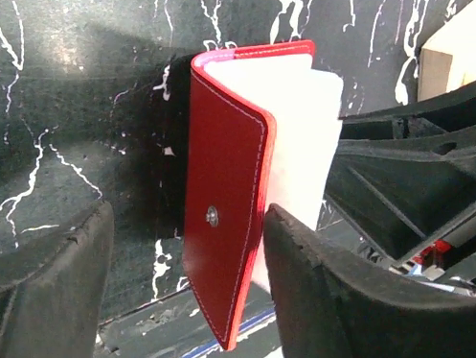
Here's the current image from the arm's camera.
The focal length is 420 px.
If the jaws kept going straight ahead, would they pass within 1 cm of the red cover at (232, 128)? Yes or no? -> no
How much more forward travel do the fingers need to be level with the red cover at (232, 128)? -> 2 cm
